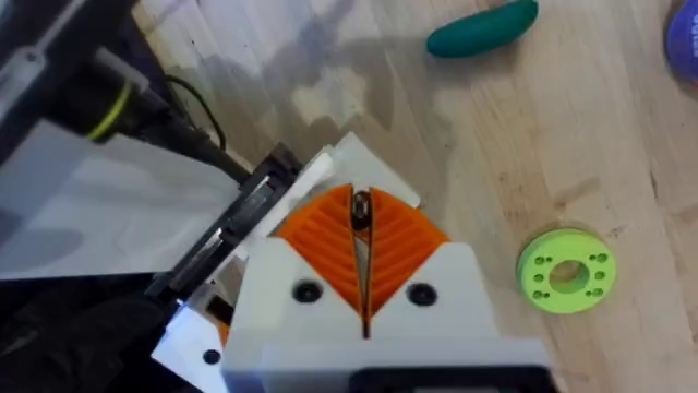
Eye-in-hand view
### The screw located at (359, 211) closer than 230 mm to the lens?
Yes

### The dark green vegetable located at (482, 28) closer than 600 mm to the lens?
Yes

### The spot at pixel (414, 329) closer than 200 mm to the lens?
Yes

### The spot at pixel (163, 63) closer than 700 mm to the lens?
Yes

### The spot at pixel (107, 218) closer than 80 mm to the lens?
No

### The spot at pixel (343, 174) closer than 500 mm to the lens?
Yes

